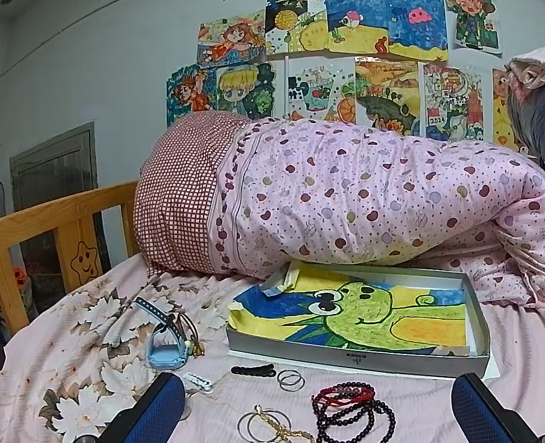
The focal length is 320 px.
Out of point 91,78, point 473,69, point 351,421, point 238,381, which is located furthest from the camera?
point 91,78

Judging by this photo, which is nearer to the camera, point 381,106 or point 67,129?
point 381,106

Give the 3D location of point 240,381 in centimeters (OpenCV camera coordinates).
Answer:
(-4.3, 18.9, 34.7)

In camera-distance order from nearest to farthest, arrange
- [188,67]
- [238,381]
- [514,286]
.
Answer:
[238,381]
[514,286]
[188,67]

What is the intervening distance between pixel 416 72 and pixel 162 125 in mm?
1100

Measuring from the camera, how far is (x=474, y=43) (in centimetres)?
100.4

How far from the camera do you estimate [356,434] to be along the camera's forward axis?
24.5 cm

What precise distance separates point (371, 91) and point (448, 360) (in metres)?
1.12

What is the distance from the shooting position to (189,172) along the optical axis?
0.68 meters

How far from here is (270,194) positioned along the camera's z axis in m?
0.60

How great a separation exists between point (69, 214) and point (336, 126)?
630 mm

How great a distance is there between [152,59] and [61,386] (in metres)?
1.44

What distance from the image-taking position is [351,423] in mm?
262

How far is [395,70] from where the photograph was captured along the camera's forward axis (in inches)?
43.98

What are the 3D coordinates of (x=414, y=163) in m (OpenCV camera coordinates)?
(0.251, -0.114, 0.532)

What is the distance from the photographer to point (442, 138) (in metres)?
1.13

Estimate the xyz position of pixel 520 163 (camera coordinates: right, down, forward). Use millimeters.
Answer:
(410, -122, 417)

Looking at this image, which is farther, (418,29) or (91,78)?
(91,78)

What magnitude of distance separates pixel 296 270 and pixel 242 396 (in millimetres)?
302

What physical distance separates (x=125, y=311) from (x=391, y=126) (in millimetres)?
1120

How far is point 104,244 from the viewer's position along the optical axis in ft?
5.32

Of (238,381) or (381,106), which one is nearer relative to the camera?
(238,381)

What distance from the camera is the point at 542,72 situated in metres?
0.44
